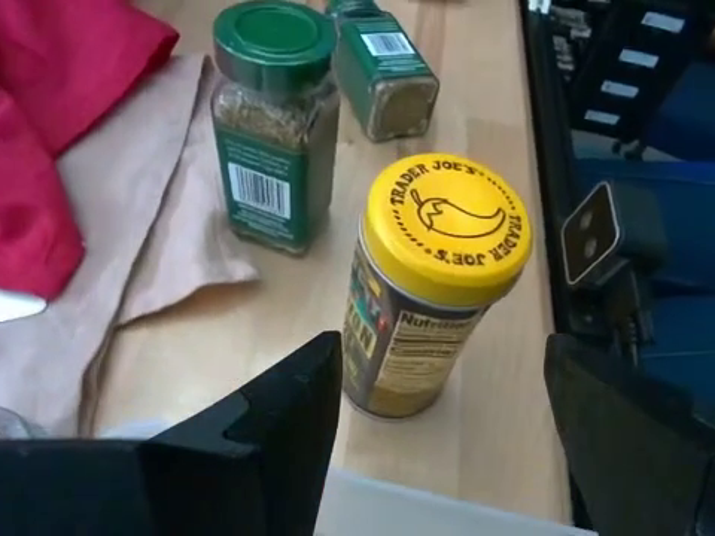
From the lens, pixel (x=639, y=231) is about 21.2 centimeters away.
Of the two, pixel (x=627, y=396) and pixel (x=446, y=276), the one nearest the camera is pixel (x=627, y=396).
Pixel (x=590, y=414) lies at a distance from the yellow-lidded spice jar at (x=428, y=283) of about 5.3 centimeters.
